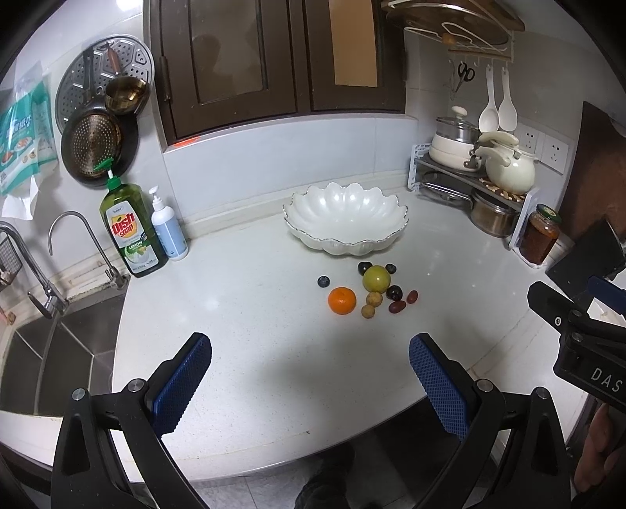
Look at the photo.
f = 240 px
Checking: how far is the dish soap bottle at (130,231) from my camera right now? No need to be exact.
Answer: The dish soap bottle at (130,231) lies at roughly 17 inches from the camera.
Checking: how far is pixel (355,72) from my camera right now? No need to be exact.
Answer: Pixel (355,72) lies at roughly 22 inches from the camera.
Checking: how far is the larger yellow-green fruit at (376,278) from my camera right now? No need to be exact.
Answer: The larger yellow-green fruit at (376,278) lies at roughly 16 inches from the camera.
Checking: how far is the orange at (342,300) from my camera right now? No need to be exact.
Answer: The orange at (342,300) lies at roughly 15 inches from the camera.
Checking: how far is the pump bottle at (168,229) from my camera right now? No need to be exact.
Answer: The pump bottle at (168,229) lies at roughly 19 inches from the camera.
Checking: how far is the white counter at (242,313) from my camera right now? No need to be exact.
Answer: The white counter at (242,313) lies at roughly 16 inches from the camera.
